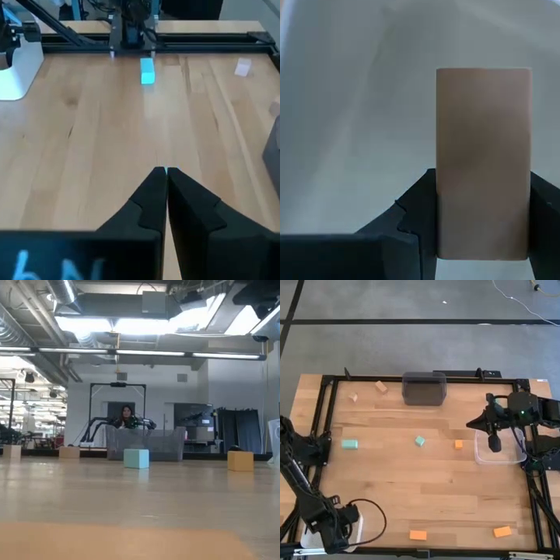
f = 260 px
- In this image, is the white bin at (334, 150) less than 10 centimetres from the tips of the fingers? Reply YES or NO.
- YES
